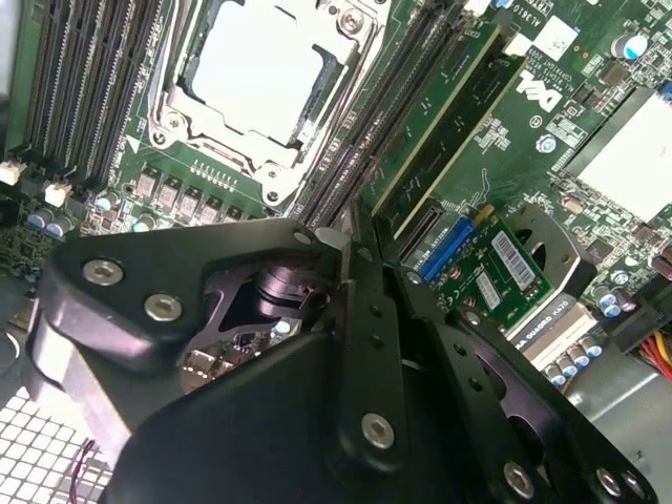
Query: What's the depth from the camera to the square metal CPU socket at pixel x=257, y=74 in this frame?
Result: 16.3 centimetres.
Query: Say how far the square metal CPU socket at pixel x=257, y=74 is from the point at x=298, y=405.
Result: 13.5 centimetres.
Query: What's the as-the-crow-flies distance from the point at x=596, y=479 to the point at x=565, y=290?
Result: 6.9 centimetres.
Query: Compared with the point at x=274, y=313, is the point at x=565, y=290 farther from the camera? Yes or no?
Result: Yes.
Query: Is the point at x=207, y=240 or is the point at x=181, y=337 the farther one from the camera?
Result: The point at x=207, y=240.
